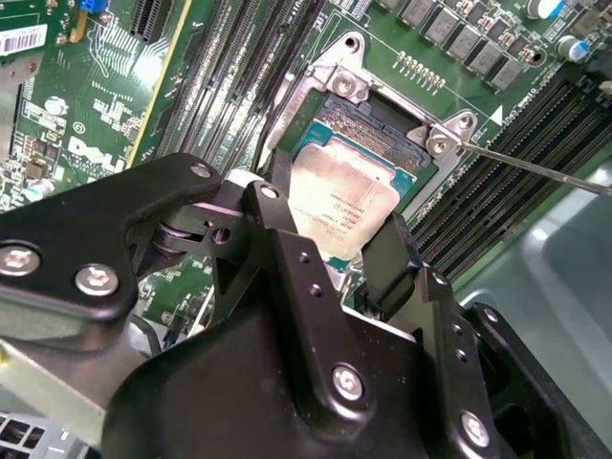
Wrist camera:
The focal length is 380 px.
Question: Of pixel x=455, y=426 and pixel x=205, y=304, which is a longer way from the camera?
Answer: Pixel x=205, y=304.

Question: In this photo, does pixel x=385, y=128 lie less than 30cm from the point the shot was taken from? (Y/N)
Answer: Y.

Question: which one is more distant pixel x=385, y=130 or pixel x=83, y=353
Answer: Pixel x=385, y=130.

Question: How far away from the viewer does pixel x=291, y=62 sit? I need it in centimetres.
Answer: 14.4cm.

